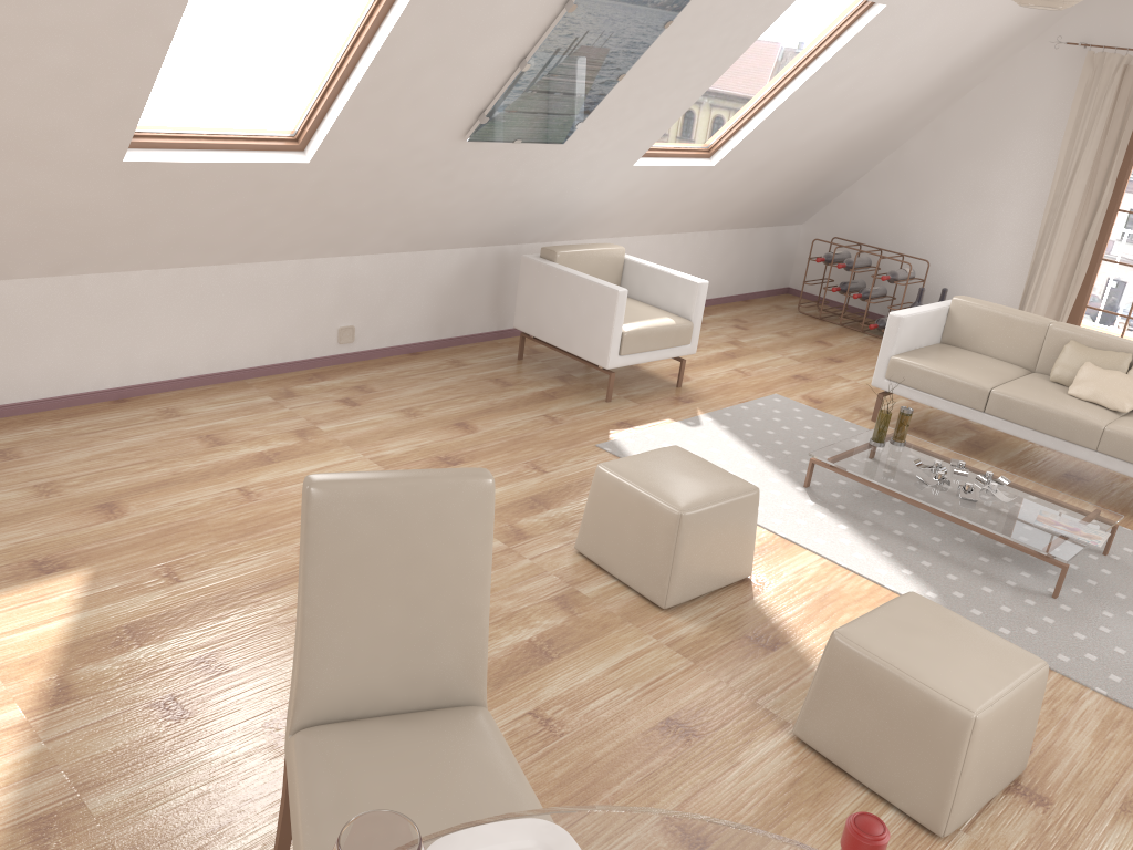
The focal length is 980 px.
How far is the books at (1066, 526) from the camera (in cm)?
409.3
